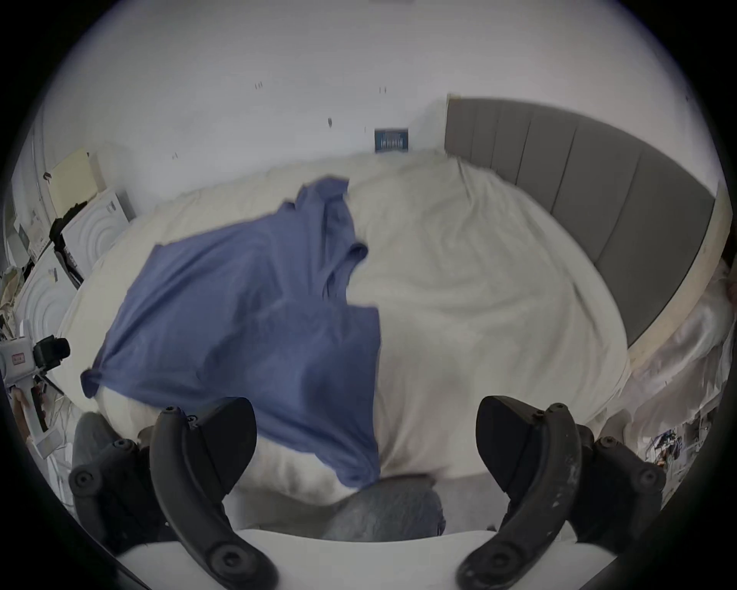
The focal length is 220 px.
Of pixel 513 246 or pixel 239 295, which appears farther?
pixel 513 246

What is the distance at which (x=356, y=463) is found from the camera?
0.513 ft

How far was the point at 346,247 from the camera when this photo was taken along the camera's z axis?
1.119 ft

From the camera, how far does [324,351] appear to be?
22.9 centimetres

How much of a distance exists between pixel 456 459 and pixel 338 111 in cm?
127.7

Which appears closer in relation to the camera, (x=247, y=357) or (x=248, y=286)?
(x=247, y=357)

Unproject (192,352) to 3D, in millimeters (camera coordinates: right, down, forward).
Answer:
(-250, 80, 237)

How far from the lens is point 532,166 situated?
0.384 m

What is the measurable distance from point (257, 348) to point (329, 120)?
44.10 inches

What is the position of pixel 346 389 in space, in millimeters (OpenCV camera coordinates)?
(-23, 94, 207)

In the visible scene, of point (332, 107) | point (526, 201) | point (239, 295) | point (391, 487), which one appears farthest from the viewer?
point (332, 107)

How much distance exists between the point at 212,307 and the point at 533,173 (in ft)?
2.449

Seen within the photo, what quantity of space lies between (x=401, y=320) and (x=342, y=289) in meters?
0.090

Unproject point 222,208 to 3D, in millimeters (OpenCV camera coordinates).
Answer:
(-471, -280, 561)

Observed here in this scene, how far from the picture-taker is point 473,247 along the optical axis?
13.93 inches

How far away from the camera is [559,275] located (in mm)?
294

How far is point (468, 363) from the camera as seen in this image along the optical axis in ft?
0.727

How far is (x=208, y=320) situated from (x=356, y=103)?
3.699 ft

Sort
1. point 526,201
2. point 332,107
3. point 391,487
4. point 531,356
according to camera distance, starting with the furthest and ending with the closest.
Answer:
point 332,107 → point 526,201 → point 531,356 → point 391,487

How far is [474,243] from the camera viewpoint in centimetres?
36.2

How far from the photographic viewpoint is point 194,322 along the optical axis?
0.892 ft

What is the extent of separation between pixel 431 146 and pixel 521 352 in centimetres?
117.3
